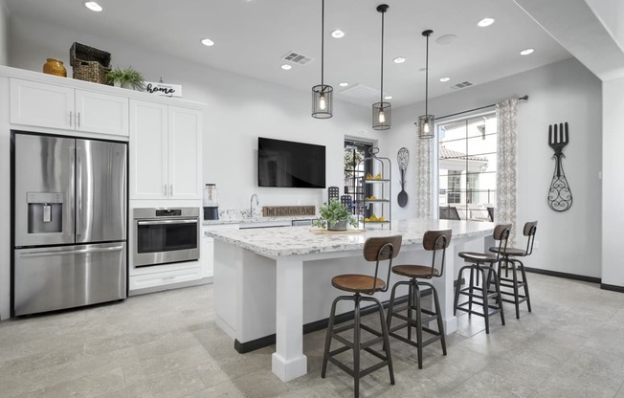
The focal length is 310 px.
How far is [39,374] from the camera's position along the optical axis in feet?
6.89

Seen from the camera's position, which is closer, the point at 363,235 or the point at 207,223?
the point at 363,235

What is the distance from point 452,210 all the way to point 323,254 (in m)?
5.13

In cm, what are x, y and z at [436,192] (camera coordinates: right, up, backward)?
(263, 13, -661)

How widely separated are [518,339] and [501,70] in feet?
14.1

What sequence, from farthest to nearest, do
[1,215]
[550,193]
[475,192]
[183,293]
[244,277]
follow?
[475,192]
[550,193]
[183,293]
[1,215]
[244,277]

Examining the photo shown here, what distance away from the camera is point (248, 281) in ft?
7.67

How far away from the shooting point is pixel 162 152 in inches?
156

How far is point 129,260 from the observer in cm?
372

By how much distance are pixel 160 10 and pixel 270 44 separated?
4.50 ft

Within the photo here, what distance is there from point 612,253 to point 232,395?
4.92 metres

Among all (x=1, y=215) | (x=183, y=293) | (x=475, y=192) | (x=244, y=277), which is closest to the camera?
(x=244, y=277)

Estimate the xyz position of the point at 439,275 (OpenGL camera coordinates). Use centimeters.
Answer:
(100, -59, -244)

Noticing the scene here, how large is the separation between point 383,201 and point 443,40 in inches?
101

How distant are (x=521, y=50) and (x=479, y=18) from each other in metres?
1.27

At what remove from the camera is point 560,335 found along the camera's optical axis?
2.72 m

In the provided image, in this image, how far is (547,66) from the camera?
4883 millimetres

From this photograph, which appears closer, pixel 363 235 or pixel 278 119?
pixel 363 235

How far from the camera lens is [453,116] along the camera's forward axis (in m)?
6.13

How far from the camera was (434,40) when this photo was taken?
414cm

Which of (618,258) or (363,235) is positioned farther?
(618,258)

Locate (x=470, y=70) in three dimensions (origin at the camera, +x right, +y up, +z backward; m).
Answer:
(2.58, 2.09, -5.10)

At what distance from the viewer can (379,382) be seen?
6.61 ft
